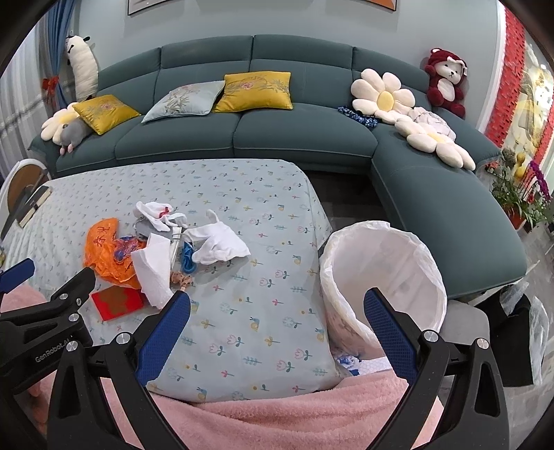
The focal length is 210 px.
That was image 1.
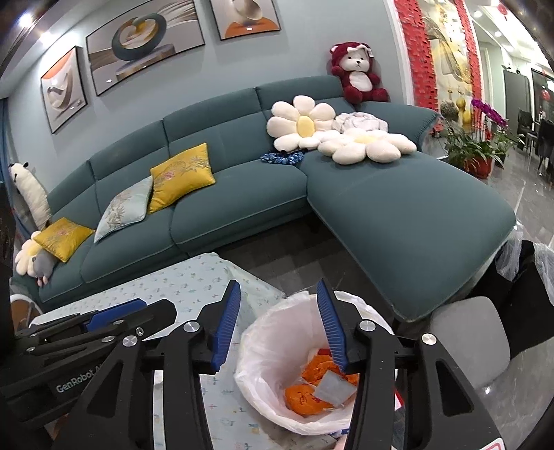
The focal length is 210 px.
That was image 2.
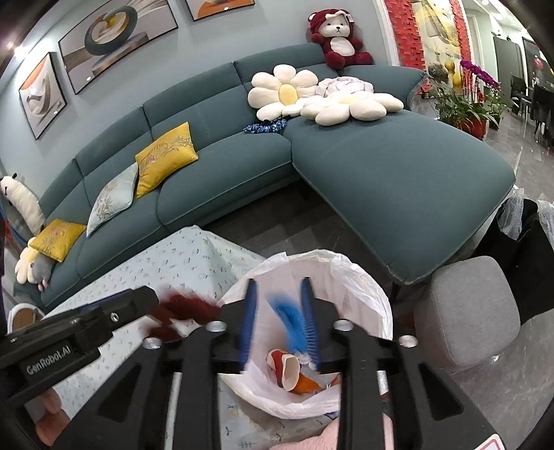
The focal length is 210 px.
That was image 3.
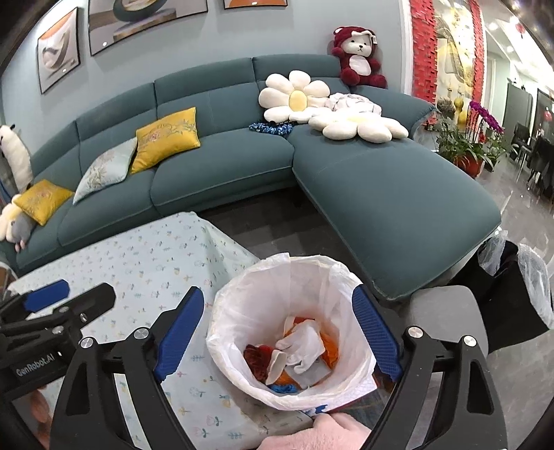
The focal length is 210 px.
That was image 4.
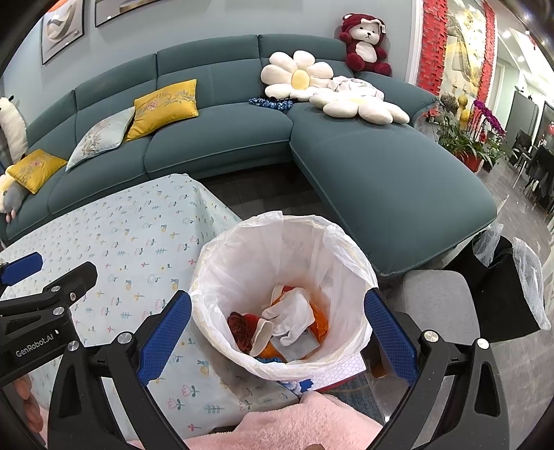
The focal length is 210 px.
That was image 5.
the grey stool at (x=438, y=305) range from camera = 43.1 cm
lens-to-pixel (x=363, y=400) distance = 46.4 cm
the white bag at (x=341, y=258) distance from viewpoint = 31.7 cm
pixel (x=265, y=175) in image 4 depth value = 96.0 cm
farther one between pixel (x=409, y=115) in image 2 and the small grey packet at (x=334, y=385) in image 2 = Pixel (x=409, y=115) in image 2
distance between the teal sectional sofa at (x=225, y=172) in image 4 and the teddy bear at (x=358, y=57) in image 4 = 146.8 cm
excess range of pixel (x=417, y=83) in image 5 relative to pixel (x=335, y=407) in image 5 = 92.4 cm
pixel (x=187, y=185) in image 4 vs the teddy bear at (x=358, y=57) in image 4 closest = Pixel (x=187, y=185) in image 4
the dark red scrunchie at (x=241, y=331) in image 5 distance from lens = 37.8 cm
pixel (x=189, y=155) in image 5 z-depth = 82.3 cm
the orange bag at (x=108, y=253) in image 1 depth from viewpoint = 29.2 cm
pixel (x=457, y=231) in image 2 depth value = 47.8 cm
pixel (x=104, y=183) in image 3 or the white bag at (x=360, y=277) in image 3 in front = The white bag at (x=360, y=277) in image 3
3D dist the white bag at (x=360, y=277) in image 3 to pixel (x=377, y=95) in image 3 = 94.1 cm
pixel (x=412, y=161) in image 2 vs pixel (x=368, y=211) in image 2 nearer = Pixel (x=368, y=211) in image 2
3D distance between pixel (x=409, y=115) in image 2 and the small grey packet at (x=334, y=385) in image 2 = 148.7 cm
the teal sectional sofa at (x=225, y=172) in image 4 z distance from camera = 89.8 cm
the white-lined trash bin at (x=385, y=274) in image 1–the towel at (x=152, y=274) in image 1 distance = 47.1 cm
